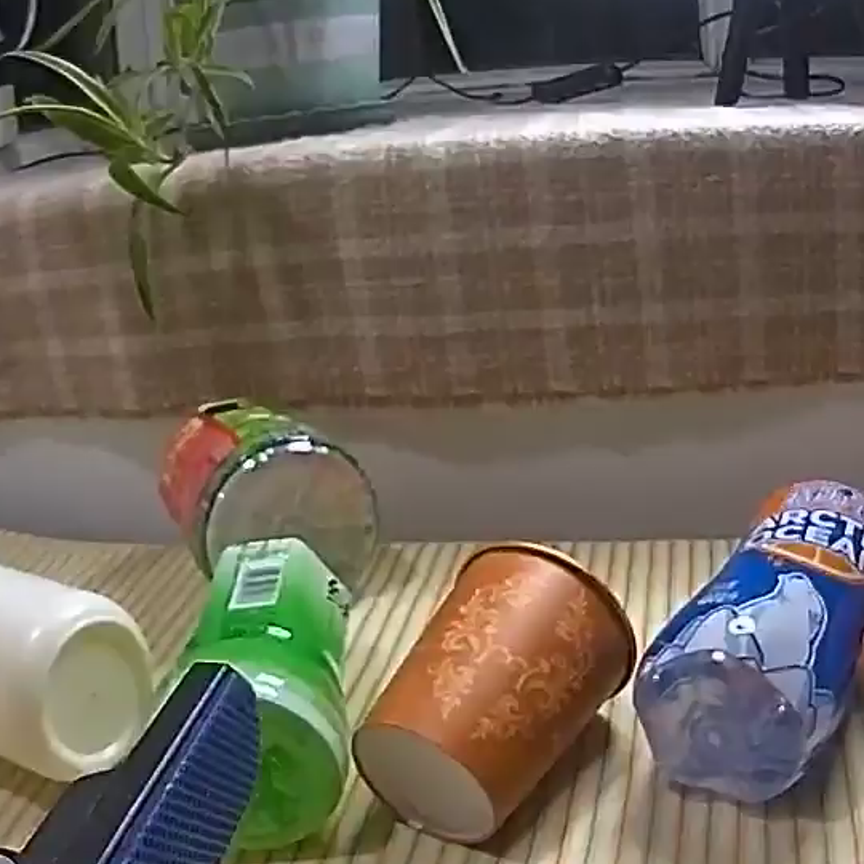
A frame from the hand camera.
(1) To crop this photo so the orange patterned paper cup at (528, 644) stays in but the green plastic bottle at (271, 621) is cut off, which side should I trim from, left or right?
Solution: left
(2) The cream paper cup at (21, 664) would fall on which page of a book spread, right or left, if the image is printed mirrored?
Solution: right
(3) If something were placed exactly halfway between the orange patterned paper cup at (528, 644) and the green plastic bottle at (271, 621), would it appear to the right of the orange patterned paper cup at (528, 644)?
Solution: no
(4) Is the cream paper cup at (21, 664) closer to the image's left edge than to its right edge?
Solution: yes
